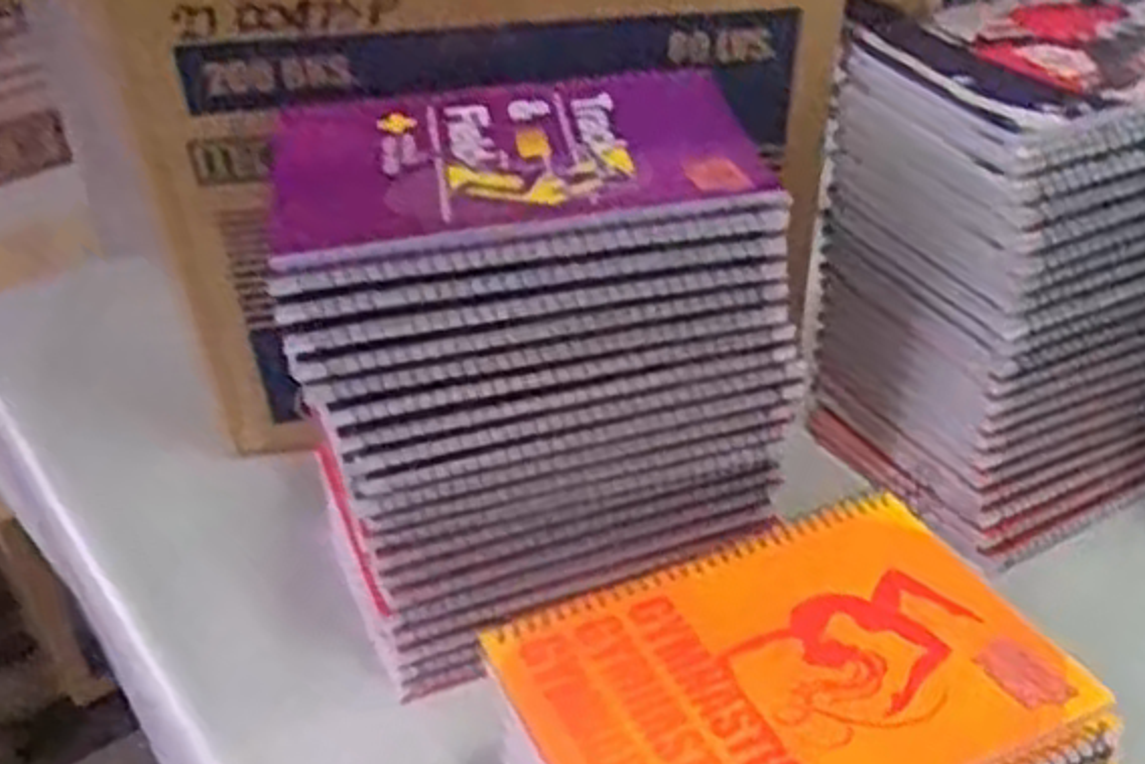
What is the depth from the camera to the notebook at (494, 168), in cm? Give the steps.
Edge pixels: (266, 224), (754, 142)
Physical size across the view ≈ 20.6 cm
Size in pixels = √((754 − 266)² + (224 − 142)²) = 495 px
Focal length ≈ 1330 px
Depth = focal length × physical size / size in pixels = 1330 × 20.6 / 495 = 55.3 cm
